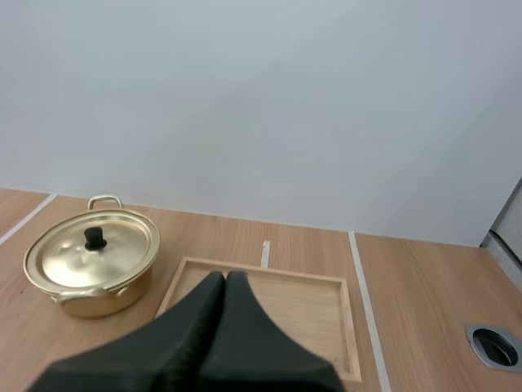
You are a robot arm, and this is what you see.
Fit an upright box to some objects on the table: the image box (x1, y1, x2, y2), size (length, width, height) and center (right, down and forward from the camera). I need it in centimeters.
gold pot with lid: [24, 195, 160, 317]; [32.0, 16.2, 9.9]; [-27.0, 5.9, 48.9] cm

